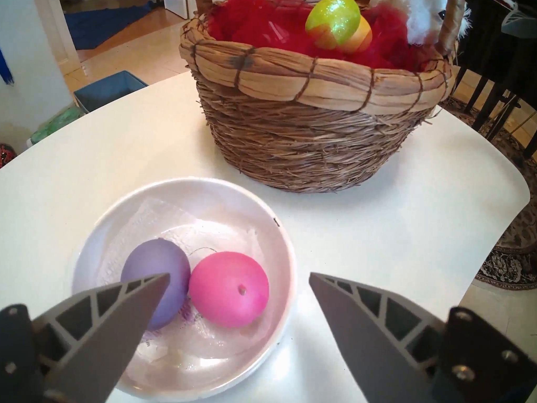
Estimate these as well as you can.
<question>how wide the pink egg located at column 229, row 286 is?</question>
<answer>4.3 cm</answer>
